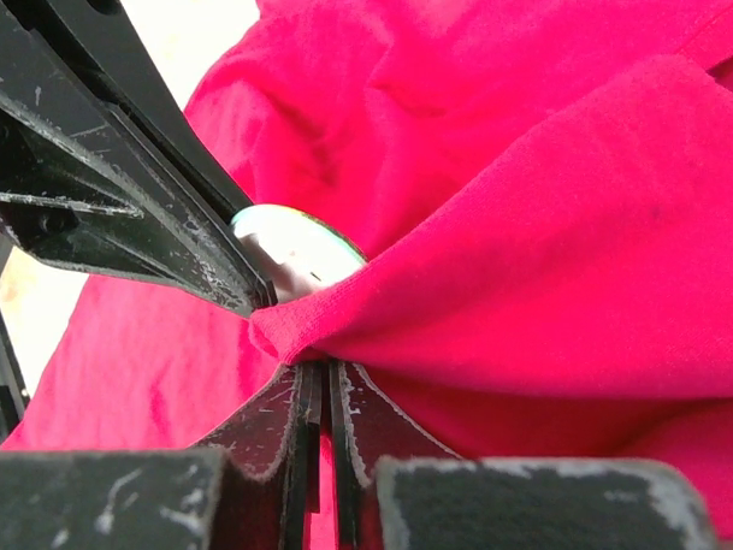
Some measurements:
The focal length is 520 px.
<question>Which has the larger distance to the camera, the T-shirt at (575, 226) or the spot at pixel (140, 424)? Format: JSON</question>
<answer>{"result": "spot at pixel (140, 424)"}</answer>
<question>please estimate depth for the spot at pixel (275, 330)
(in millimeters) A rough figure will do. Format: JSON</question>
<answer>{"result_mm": 115}</answer>
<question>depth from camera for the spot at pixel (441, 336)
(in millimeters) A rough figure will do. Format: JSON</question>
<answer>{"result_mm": 125}</answer>
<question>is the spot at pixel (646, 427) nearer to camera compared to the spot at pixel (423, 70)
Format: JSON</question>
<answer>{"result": true}</answer>
